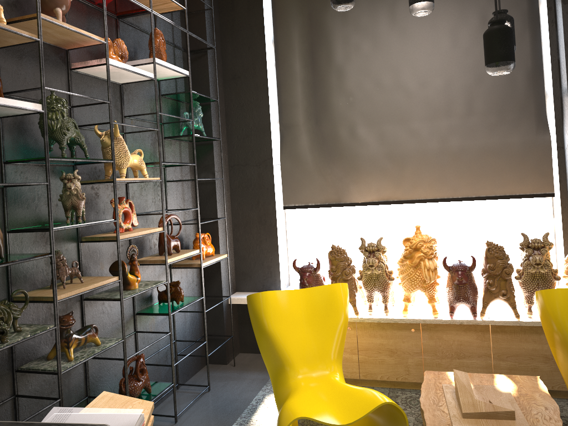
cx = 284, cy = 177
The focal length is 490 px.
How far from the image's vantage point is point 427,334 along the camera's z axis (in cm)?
345

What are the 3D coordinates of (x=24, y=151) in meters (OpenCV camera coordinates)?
(-1.33, -0.13, 2.52)

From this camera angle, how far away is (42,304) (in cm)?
257

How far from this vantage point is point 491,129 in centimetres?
388

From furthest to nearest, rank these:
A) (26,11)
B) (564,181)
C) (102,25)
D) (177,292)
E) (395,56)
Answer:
(395,56) → (564,181) → (177,292) → (102,25) → (26,11)

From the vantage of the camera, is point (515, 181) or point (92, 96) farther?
point (515, 181)

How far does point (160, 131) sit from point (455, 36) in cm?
246

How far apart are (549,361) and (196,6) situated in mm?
3846

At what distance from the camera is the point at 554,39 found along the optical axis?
3741 millimetres

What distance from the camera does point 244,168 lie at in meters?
4.50

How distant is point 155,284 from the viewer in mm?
3140

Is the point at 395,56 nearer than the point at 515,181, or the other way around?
the point at 515,181

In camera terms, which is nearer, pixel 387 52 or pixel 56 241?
pixel 56 241

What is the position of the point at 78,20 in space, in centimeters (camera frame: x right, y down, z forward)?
(-124, -95, 297)

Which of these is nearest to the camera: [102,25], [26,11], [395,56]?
[26,11]

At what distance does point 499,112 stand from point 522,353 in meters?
1.79

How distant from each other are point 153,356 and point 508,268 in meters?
2.53

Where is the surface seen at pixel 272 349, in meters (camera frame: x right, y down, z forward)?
(-0.07, 1.02, 2.91)

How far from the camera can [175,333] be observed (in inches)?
149

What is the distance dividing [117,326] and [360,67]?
275cm

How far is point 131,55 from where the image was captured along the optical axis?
11.4 ft

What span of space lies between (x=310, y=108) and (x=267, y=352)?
2183mm

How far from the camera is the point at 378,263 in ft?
11.5
